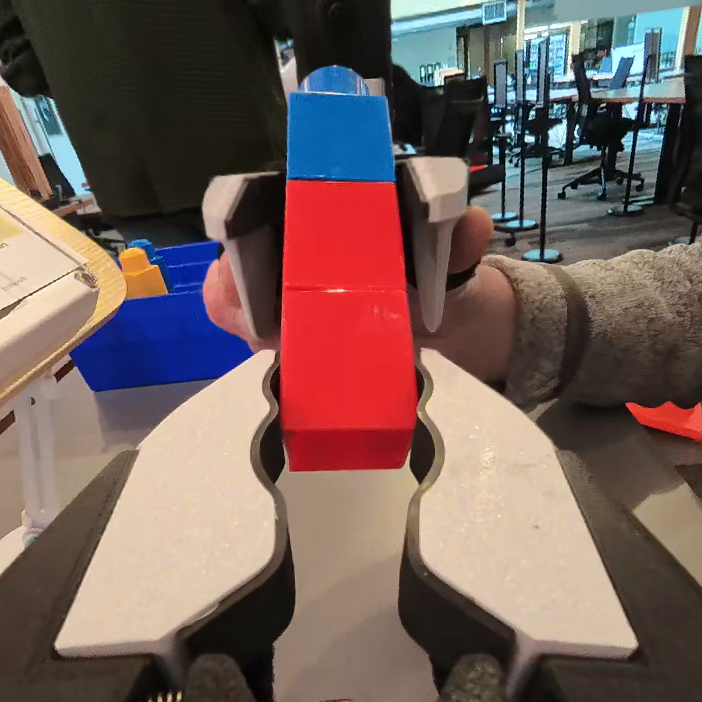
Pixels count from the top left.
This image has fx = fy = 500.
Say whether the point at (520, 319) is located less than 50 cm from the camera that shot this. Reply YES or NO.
YES
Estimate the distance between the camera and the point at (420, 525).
7.5 cm
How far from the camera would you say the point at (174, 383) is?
54.3 cm
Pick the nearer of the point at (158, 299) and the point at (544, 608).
the point at (544, 608)
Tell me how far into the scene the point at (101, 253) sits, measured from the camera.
32.8 cm
